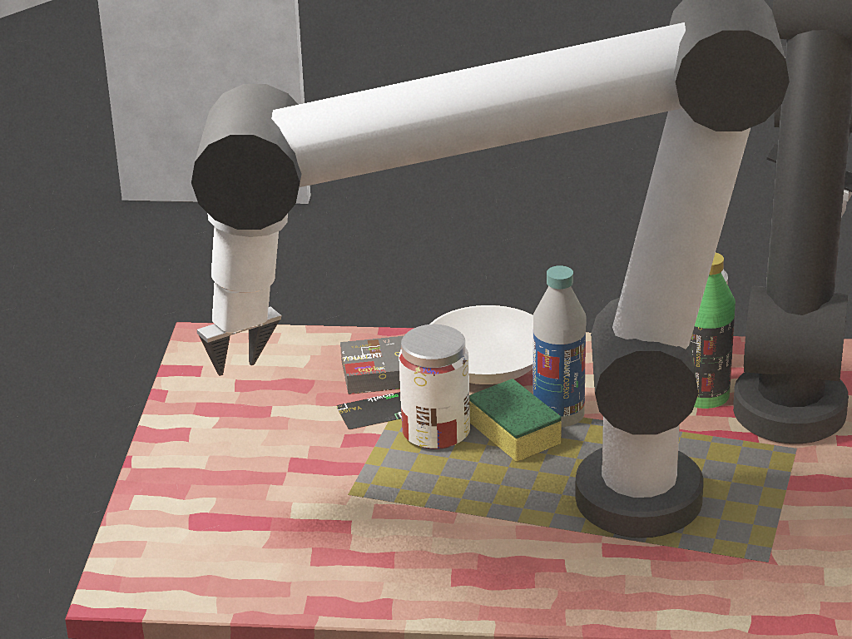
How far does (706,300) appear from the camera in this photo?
2304mm

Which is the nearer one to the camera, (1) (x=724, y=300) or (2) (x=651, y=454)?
(2) (x=651, y=454)

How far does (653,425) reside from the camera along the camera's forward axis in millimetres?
2099

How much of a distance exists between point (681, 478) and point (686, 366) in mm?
186

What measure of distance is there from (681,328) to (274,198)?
0.438m

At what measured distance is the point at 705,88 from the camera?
189.5 centimetres

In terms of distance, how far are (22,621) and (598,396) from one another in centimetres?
155.4

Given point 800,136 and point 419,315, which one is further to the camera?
point 419,315

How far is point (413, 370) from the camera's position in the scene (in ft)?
7.421

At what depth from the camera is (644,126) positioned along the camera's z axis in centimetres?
481.6

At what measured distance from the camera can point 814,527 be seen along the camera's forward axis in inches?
85.55

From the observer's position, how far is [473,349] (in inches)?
98.03

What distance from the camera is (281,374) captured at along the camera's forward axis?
8.072ft

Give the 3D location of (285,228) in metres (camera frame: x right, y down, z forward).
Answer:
(-0.309, -0.201, 4.435)

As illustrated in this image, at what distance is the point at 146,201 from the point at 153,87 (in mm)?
289

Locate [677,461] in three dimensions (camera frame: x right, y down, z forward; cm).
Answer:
(27.4, 15.4, 219.1)

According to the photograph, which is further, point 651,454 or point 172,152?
point 172,152
